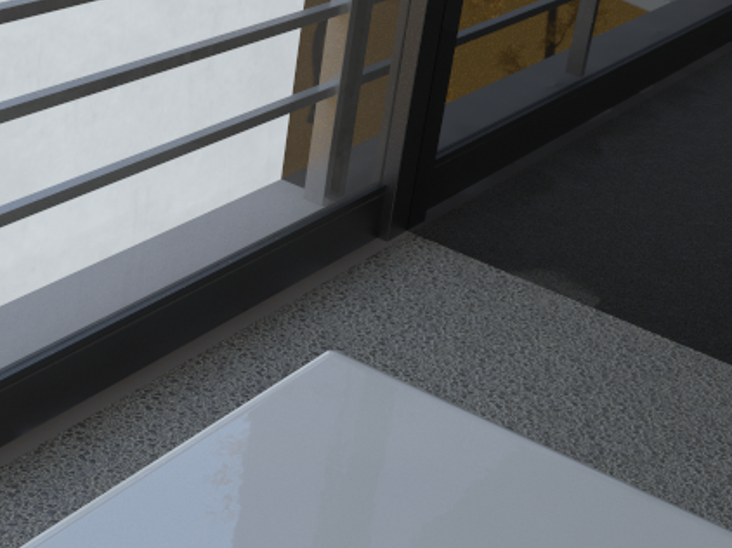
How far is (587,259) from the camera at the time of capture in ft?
8.32

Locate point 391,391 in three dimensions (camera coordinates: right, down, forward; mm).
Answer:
(22, 97, 1285)

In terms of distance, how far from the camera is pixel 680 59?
2.32 metres

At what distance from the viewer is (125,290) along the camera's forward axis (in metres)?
5.09

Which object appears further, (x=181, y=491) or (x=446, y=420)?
(x=446, y=420)

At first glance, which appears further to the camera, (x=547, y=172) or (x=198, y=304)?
(x=547, y=172)

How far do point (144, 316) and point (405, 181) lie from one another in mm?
638

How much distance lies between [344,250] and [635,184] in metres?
0.50

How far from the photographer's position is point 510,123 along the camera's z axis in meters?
2.53

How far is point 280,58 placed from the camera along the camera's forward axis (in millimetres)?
3844

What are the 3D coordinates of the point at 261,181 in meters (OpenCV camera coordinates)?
(-0.26, -0.24, 3.95)

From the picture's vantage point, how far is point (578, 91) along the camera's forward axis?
244cm

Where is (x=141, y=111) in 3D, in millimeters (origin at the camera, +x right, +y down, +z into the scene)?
(-512, -374, 3603)

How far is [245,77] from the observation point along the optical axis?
12.6ft

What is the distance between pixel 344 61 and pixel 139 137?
92.7 inches

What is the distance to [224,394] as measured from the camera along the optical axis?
2180mm

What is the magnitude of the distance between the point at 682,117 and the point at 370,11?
3.77m

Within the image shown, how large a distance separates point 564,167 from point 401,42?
3.67 metres

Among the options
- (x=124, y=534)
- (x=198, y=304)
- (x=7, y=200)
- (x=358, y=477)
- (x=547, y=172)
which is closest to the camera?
(x=124, y=534)

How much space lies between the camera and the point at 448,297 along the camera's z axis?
2.52 metres

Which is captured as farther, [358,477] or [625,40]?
[625,40]

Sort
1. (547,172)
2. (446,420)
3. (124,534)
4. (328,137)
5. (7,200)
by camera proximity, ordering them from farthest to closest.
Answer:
(328,137) → (7,200) → (547,172) → (446,420) → (124,534)

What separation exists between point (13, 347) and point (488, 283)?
2.68 meters
